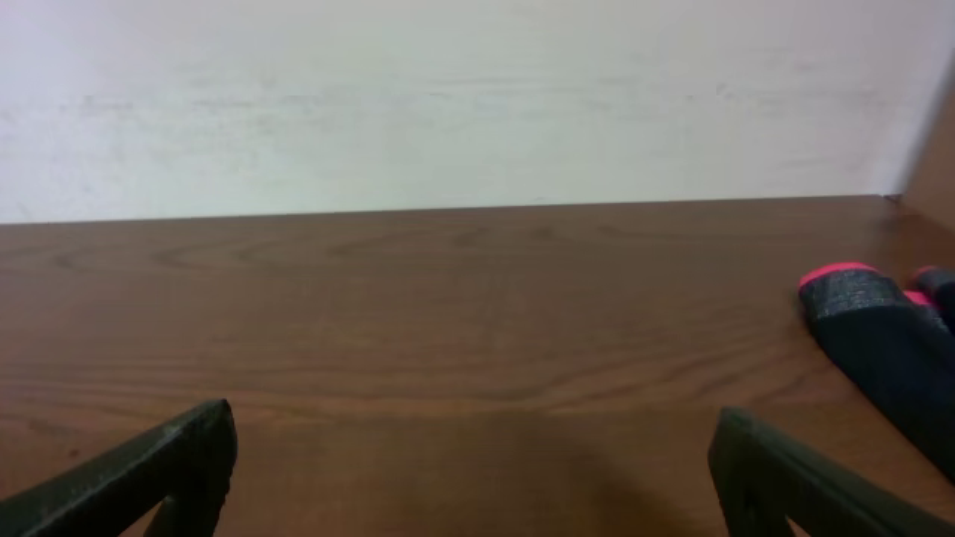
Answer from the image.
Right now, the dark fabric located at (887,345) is 37.7 cm from the gripper tips.
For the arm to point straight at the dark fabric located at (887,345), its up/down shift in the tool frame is 11.9 cm down.
